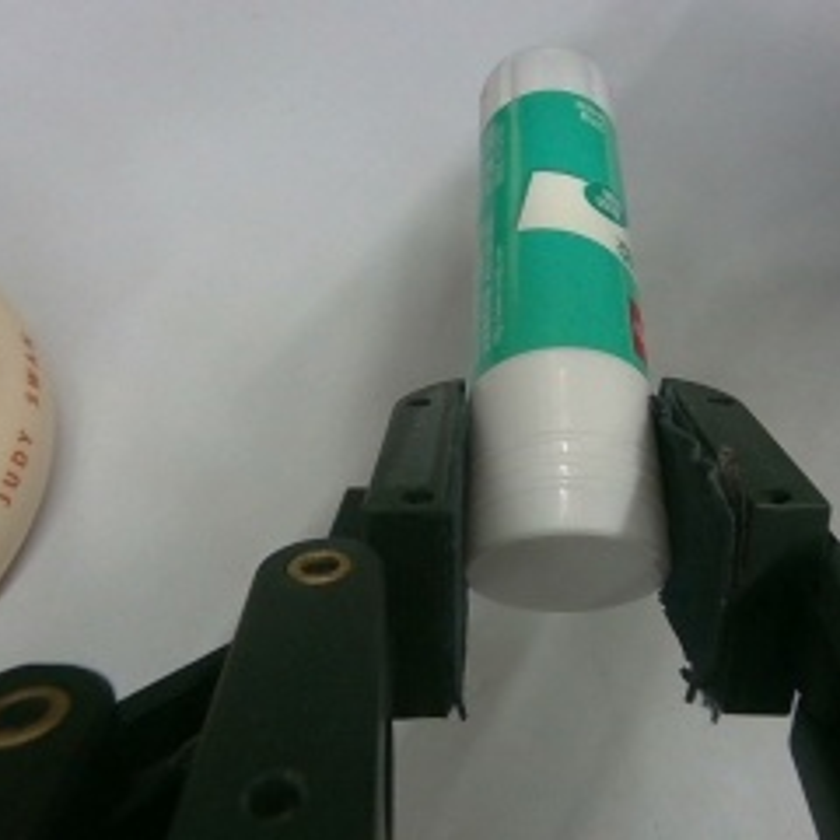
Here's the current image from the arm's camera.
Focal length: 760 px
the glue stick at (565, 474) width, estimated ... 0.8 in.
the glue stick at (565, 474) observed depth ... 3.1 in.
